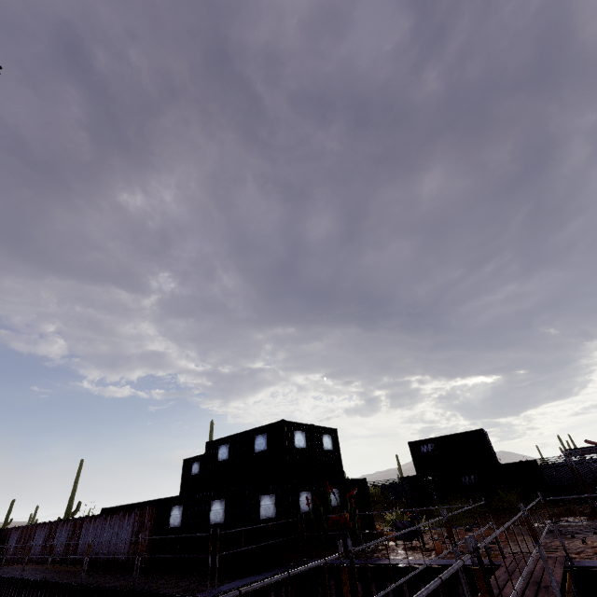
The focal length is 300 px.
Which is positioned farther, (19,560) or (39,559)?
(19,560)

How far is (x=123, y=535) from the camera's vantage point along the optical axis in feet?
49.3

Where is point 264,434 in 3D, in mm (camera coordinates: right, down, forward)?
(-1713, 6827, 15016)

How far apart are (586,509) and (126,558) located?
24.7m

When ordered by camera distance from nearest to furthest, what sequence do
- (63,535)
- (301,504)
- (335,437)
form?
(301,504) < (335,437) < (63,535)

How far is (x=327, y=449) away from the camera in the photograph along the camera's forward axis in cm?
1650

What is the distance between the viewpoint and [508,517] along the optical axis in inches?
674

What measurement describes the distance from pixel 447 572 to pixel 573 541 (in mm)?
10989

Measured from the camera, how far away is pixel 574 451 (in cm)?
1498

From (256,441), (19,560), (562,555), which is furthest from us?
(19,560)

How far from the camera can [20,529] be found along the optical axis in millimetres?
23734

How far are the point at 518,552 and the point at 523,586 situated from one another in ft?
12.1

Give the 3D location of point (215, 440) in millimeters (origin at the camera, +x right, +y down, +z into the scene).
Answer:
(-4719, 8131, 17062)

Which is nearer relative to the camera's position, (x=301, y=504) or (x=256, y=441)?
(x=301, y=504)

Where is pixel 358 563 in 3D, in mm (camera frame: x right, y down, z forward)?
(1948, 8592, 9664)

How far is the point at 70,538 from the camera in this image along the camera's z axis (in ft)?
59.8

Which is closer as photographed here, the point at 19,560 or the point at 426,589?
the point at 426,589

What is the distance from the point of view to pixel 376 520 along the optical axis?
75.2ft

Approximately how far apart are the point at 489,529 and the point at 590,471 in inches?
582

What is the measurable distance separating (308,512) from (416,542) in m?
4.59

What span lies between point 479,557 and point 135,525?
17600 millimetres

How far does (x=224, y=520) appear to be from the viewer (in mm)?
11445

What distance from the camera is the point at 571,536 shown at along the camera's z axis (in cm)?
960
